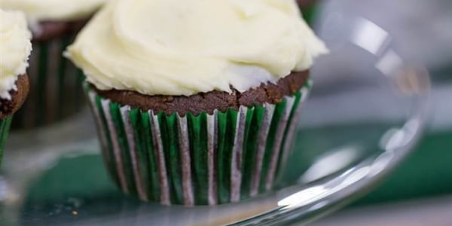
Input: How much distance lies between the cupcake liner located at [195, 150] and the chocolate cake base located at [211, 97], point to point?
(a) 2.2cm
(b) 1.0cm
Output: a
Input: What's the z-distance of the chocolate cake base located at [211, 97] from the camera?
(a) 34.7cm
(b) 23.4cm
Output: a
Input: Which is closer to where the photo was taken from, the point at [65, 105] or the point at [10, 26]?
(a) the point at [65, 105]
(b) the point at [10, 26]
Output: b
